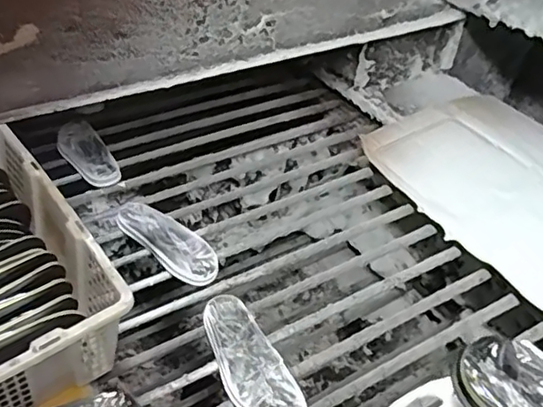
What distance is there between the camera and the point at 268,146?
1.354m

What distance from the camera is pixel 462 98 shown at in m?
1.416

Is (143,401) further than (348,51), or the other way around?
(348,51)

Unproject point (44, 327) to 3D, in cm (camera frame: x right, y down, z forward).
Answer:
(-26.5, 14.4, 62.3)

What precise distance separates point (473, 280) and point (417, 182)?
0.230m

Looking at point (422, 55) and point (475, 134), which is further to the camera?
point (422, 55)

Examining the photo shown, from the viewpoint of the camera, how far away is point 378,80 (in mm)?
1465

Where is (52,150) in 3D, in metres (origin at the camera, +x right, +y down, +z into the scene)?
(-0.488, -0.117, 1.172)

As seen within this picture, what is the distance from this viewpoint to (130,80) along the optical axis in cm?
102.5

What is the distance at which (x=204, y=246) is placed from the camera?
1.013m

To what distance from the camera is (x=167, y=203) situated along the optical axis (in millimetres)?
1185

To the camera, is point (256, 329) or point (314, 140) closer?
point (256, 329)

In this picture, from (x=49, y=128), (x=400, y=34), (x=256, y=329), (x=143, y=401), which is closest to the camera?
(x=143, y=401)

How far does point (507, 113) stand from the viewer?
1.388 meters

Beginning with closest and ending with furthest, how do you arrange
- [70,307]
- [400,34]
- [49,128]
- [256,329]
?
[70,307]
[256,329]
[49,128]
[400,34]

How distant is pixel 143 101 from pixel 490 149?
0.803 meters

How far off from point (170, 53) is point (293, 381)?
639mm

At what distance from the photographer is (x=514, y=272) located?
3.512ft

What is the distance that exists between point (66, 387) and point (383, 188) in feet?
2.536

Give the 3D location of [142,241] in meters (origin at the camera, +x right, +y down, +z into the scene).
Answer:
(-0.239, 0.070, 0.999)

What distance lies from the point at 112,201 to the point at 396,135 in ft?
2.168

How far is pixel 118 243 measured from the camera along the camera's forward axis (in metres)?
1.220

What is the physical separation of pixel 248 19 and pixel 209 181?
1.181 ft
